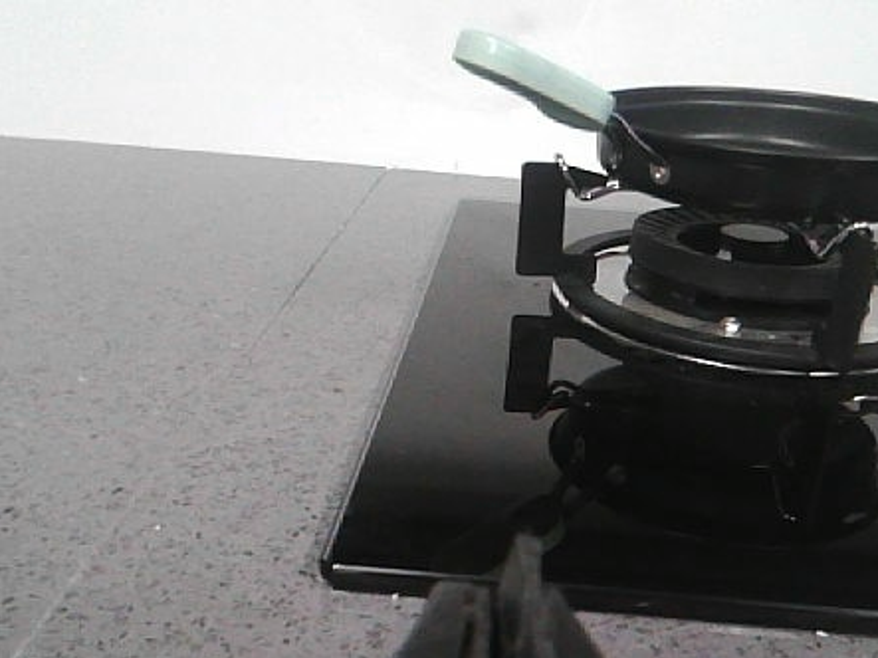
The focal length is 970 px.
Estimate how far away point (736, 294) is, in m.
0.401
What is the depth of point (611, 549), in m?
0.266
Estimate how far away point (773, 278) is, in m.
0.398
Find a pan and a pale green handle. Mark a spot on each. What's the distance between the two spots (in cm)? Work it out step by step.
Pan: pixel (750, 153), depth ≈ 34.9 cm
Pale green handle: pixel (573, 100), depth ≈ 35.1 cm
Difference across the image ≈ 6.6 cm
Depth difference = 35.1 - 34.9 = 0.2 cm
Distance = sqrt(difference across the image^2 + depth difference^2) = sqrt(6.6^2 + 0.2^2) = 6.6 cm
